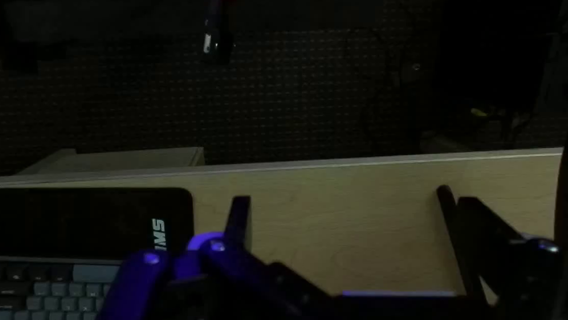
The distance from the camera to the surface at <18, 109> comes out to 46.0in.
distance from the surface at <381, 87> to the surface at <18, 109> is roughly 44.8in
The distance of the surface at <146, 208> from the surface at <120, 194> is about 1.2in.
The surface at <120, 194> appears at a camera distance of 16.5in.
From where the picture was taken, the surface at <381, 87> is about 46.8in away.
